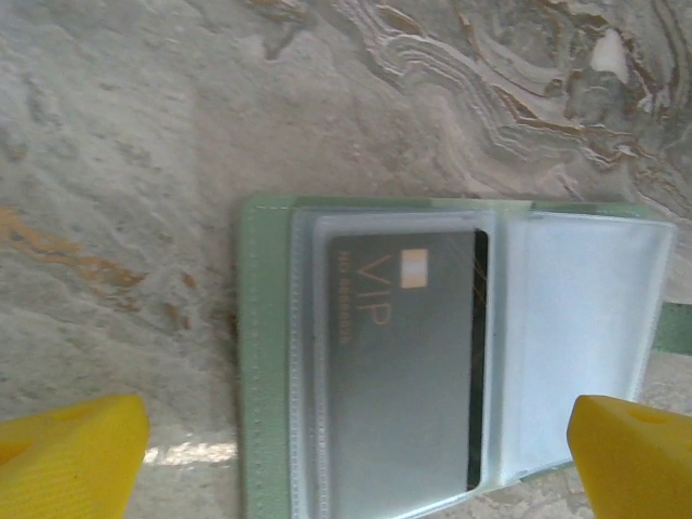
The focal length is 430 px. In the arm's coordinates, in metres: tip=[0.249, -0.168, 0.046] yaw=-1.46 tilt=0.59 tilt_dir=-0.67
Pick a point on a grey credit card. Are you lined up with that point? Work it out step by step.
Grey credit card: at (406, 368)
Going straight down, the gripper lands at: (318, 385)
Error right in the picture: about 0.027 m
Error up in the picture: about 0.002 m
Picture right, in the arm's axes = (cos(yaw), sin(yaw)) = (cos(-1.46), sin(-1.46)) = (0.111, -0.994)
Picture up, in the arm's axes = (-sin(yaw), cos(yaw)) = (0.994, 0.111)
Move = error right * picture right + error up * picture up = 0.027 * (0.111, -0.994) + 0.002 * (0.994, 0.111) = (0.005, -0.027) m
Target = tip + move = (0.249, -0.168) + (0.005, -0.027) = (0.254, -0.195) m
Distance to move = sqrt(0.005^2 + (-0.027)^2) = 0.027 m
Lined up (within 0.02 m)? 0.027 >= 0.02, so no
